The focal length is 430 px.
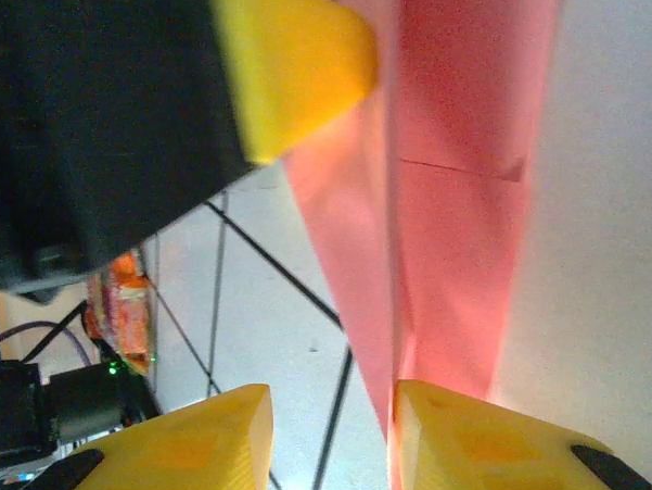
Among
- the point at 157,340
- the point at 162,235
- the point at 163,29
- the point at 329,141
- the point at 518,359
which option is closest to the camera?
the point at 163,29

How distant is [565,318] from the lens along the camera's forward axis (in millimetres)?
84

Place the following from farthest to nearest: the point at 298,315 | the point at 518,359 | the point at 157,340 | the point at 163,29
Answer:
the point at 157,340 > the point at 298,315 > the point at 518,359 > the point at 163,29

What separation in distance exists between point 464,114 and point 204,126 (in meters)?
0.058

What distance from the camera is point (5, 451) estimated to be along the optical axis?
0.312 m

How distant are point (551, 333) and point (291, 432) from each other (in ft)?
0.406

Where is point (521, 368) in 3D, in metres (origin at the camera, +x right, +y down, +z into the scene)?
(0.042, 0.027, 0.093)

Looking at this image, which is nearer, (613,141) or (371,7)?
(613,141)

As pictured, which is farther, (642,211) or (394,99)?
(394,99)

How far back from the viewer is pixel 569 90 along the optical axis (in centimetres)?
7.9

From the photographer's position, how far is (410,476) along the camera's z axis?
0.247 feet

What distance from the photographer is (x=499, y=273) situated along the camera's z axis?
9.4 centimetres

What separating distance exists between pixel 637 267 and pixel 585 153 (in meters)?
0.022

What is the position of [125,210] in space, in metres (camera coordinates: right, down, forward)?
(-0.035, -0.006, 0.074)

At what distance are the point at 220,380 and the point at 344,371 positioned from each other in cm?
11.4

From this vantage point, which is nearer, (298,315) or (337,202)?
(337,202)

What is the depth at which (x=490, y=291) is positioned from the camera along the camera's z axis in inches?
3.81

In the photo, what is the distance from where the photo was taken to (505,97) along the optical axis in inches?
3.50

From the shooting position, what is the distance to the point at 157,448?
0.068 meters

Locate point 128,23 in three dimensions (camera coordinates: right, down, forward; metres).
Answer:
(-0.030, -0.034, 0.065)

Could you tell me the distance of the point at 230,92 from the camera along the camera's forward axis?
71mm

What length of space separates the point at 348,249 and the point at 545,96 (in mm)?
69

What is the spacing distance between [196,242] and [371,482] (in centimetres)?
15.4
